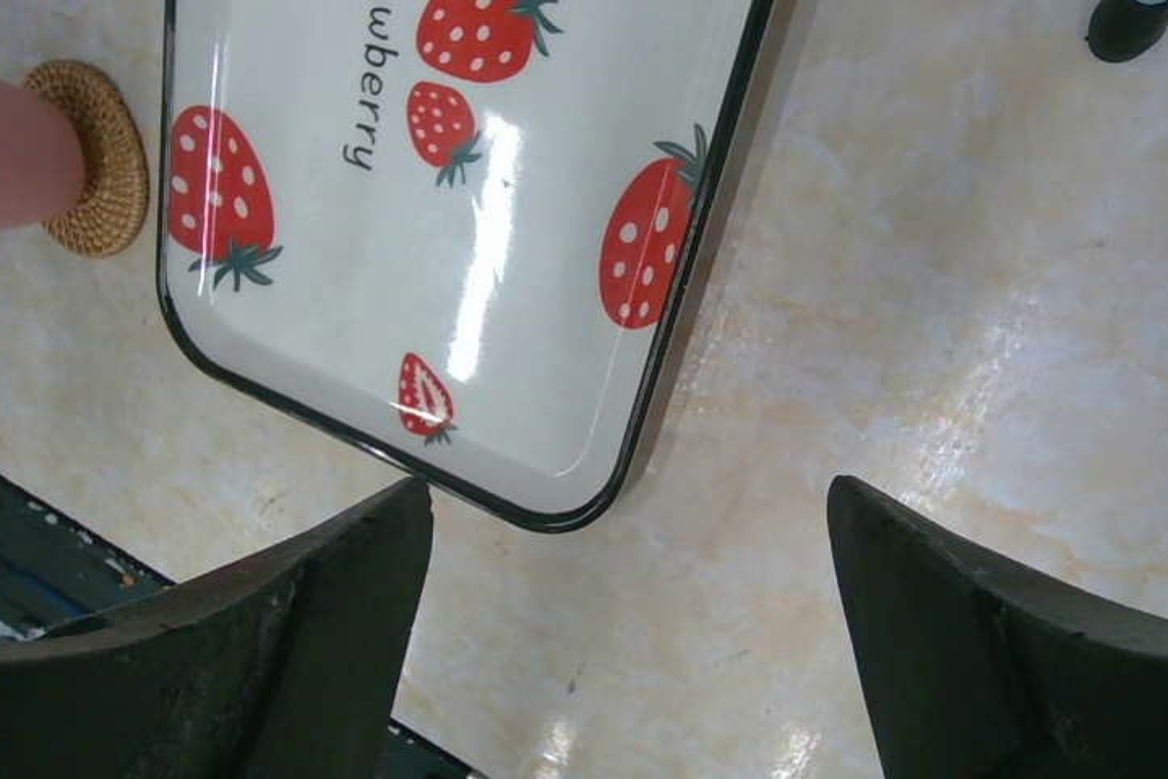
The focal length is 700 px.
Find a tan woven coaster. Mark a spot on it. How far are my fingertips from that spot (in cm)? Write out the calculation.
Where the fingertips would meet: at (629, 491), depth ≈ 14.9 cm
Tan woven coaster: at (114, 180), depth ≈ 36.3 cm
Ahead = object depth - fingertip depth = 36.3 - 14.9 = 21.4 cm
Right of the fingertips ≈ -27.5 cm
Down from the fingertips ≈ -13.2 cm
Total distance = sqrt(ahead^2 + right^2 + down^2) = sqrt(21.4^2 + (-27.5)^2 + (-13.2)^2) = 37.3 cm
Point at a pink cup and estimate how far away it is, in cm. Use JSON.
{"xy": [2, 154], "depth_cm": 31.7}
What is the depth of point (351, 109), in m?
0.306
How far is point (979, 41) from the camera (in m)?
0.224
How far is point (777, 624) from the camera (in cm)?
30.0
